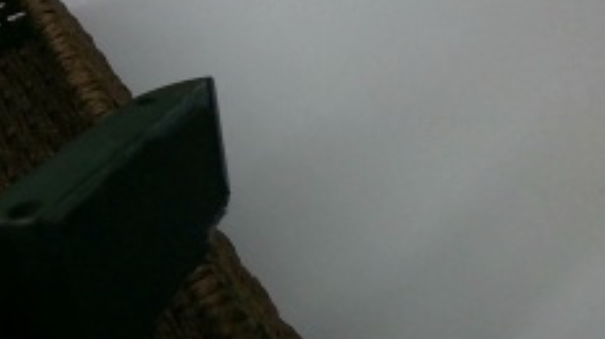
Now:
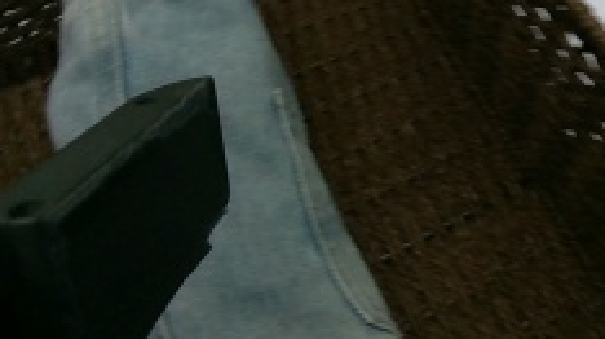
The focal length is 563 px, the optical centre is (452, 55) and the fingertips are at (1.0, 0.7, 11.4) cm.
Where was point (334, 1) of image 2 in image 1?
[0, 87]
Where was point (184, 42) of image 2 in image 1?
out of view
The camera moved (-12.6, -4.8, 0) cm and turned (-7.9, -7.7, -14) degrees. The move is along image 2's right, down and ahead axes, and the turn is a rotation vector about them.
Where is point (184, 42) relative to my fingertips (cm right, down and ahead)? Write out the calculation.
In image 1: out of view, so can't triangulate
Estimated depth ~ 23.1 cm
Right of the camera = (x - centre x) * depth / focal length = (184 - 452) * 23.1 / 563 = -11.0 cm
Down from the camera = (y - centre y) * depth / focal length = (42 - 55) * 23.1 / 563 = -0.5 cm
Offset = (right, down, depth) - fingertips = (-11.0, -0.5, 23.1) - (1.0, 0.7, 11.4) = (-12.0, -1.2, 11.7) cm
Between the fingers? no
